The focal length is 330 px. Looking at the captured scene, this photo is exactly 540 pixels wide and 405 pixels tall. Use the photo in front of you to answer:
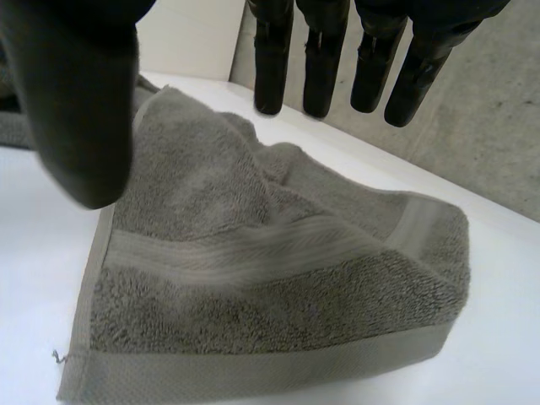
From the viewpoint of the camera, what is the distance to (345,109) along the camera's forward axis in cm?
75.5

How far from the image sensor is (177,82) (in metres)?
0.75

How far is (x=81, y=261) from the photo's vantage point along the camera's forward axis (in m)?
0.19

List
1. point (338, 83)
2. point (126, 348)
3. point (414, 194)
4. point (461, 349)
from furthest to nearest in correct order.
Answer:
point (338, 83)
point (414, 194)
point (461, 349)
point (126, 348)

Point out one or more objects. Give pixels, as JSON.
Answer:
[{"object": "towel", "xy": [252, 279]}]

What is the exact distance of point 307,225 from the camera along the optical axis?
22.1 centimetres

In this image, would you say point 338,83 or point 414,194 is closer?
point 414,194

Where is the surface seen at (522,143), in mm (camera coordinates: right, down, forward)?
(424, -94, 546)

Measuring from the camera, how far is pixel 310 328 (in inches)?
7.17

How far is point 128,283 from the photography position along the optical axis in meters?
0.17

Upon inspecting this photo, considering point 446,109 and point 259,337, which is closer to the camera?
point 259,337

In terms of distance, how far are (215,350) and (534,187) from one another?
61.4 centimetres

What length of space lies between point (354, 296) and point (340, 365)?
0.134 feet

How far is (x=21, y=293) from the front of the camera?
0.533ft

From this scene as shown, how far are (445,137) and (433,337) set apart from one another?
52.9 cm

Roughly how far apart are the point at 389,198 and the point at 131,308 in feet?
1.02

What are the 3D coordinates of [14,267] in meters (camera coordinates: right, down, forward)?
(-0.134, 0.036, 0.175)

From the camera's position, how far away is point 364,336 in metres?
0.19
